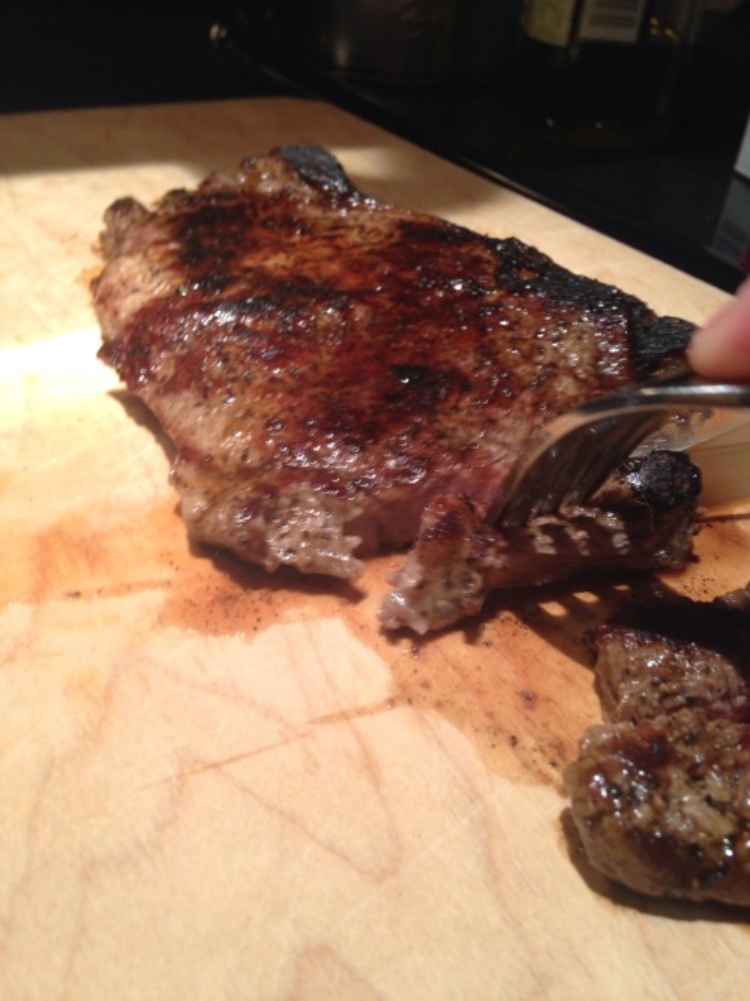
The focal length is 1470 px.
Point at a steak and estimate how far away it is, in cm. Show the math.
Position in the image: (359, 368)
Opposite edges: (93, 287), (683, 498)
Span in the image = sqrt((683 - 93)^2 + (498 - 287)^2) = 627 px
Physical span ≈ 17.0 cm
Depth = focal length * physical span / span in the image = 1470 * 17.0 / 627 = 39.9 cm
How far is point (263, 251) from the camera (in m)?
0.436
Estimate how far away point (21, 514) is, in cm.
39.0
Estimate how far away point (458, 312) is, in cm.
41.0
